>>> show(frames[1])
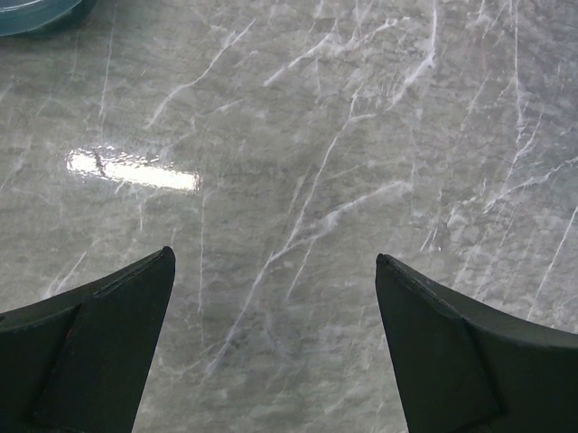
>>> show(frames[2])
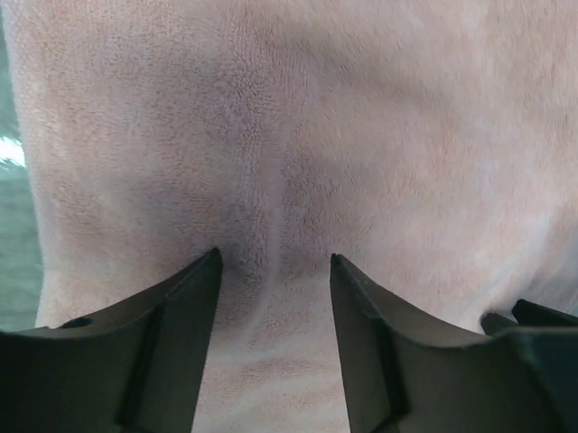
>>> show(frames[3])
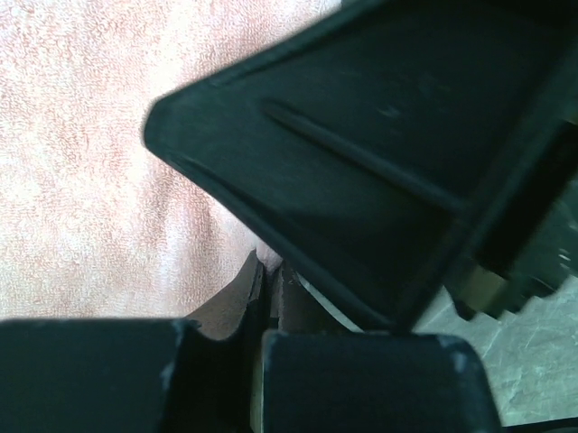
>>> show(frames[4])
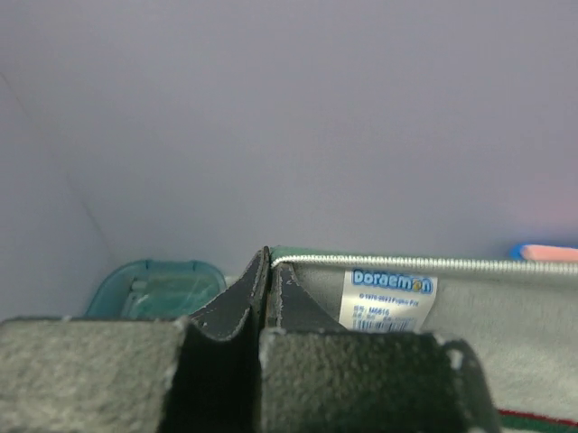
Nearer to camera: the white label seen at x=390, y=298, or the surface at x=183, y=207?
The white label seen at x=390, y=298.
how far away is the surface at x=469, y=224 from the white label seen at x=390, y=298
594 mm.
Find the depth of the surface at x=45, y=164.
547 mm.
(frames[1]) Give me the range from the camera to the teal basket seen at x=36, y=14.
190 mm.
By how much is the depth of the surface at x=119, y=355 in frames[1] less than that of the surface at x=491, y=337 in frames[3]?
114 mm.
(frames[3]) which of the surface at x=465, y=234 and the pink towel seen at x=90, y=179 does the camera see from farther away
The pink towel seen at x=90, y=179.
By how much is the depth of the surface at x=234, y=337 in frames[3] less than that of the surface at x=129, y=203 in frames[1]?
207 mm.
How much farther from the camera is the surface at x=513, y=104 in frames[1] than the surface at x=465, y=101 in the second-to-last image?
320 mm.
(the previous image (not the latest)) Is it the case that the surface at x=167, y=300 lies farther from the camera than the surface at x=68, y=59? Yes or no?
Yes.
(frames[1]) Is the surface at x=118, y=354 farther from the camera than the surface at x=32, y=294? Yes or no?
No.
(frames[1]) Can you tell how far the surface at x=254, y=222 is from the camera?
298 mm.
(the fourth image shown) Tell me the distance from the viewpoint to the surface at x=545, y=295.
136 mm.
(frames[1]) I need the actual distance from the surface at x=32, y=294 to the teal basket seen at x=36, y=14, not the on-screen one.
183 mm.
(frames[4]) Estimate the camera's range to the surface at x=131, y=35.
427 mm.
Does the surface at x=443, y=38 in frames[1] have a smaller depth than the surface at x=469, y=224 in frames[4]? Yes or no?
Yes.
